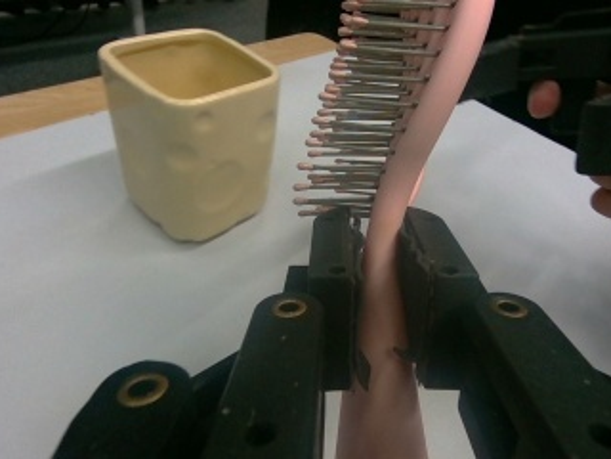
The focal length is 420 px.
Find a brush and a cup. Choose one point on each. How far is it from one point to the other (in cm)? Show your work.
Brush: pixel (411, 43), depth ≈ 8.8 cm
Cup: pixel (191, 85), depth ≈ 29.0 cm
Gap in the image plane ≈ 13.3 cm
Depth gap = 29.0 - 8.8 = 20.2 cm
Total distance = √(gap in the image plane² + depth gap²) = √(13.3² + 20.2²) = 24.2 cm
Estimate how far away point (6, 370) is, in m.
0.208
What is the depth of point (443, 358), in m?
0.077
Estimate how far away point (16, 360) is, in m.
0.212
